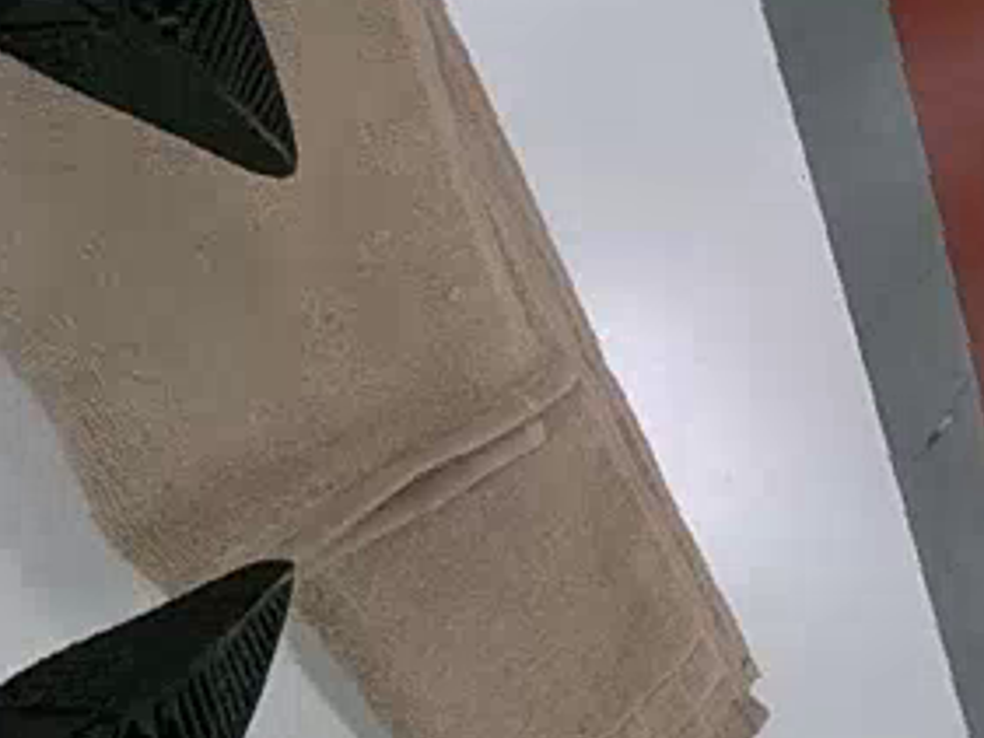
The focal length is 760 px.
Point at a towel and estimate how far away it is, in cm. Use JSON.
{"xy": [302, 351], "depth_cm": 27.1}
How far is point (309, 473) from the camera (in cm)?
26.9
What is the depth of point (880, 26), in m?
1.877
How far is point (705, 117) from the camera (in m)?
0.398
